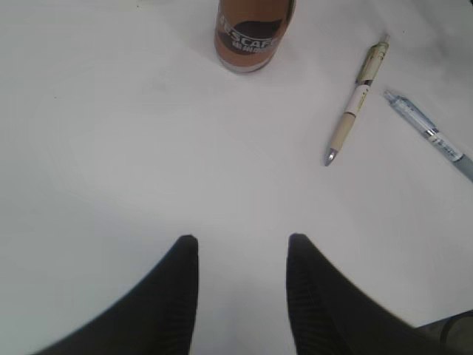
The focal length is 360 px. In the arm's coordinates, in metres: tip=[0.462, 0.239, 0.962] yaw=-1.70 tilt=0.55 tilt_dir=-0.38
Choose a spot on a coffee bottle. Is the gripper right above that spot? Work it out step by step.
Coffee bottle: at (252, 26)
Spot straight below the gripper: (206, 237)
Gap right in the picture ≈ 0.026 m
Gap up in the picture ≈ 0.153 m
Picture right, in the arm's axes = (cos(yaw), sin(yaw)) = (cos(-1.70), sin(-1.70)) = (-0.129, -0.992)
Picture up, in the arm's axes = (-sin(yaw), cos(yaw)) = (0.992, -0.129)
Move = gap right × picture right + gap up × picture up = 0.026 × (-0.129, -0.992) + 0.153 × (0.992, -0.129) = (0.148, -0.046) m
New position = tip + move = (0.462, 0.239) + (0.148, -0.046) = (0.610, 0.193) m
Distance to move = √(0.148² + (-0.046)²) = 0.155 m
Lined up (within 0.02 m)? 0.155 ≥ 0.02, so no
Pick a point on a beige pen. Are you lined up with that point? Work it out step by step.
Beige pen: at (377, 53)
Spot straight below the gripper: (206, 237)
Gap right in the picture ≈ 0.162 m
Gap up in the picture ≈ 0.175 m
Picture right, in the arm's axes = (cos(yaw), sin(yaw)) = (cos(-1.70), sin(-1.70)) = (-0.129, -0.992)
Picture up, in the arm's axes = (-sin(yaw), cos(yaw)) = (0.992, -0.129)
Move = gap right × picture right + gap up × picture up = 0.162 × (-0.129, -0.992) + 0.175 × (0.992, -0.129) = (0.153, -0.183) m
New position = tip + move = (0.462, 0.239) + (0.153, -0.183) = (0.615, 0.056) m
Distance to move = √(0.153² + (-0.183)²) = 0.239 m
Lined up (within 0.02 m)? 0.239 ≥ 0.02, so no
